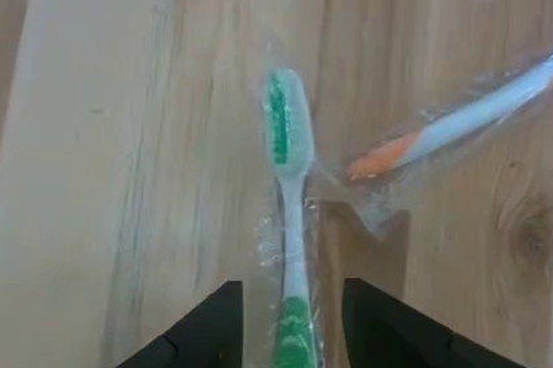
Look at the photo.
Q1. Can you confirm the jaws are lined up with the white brush handle seen at (291, 187) to within 1.4 inches?
A1. yes

Q2. Up or down from the gripper's aim in the wrist cam: how far to the toothbrush seen at (286, 104)?
A2. up by 1.7 inches

Q3. How far in front of the end effector tip, along its axis, is the white brush handle seen at (291, 187)?
A3. about 1.2 inches

Q4. how far till the fingertips are even with the toothbrush seen at (286, 104)
A4. about 1.6 inches

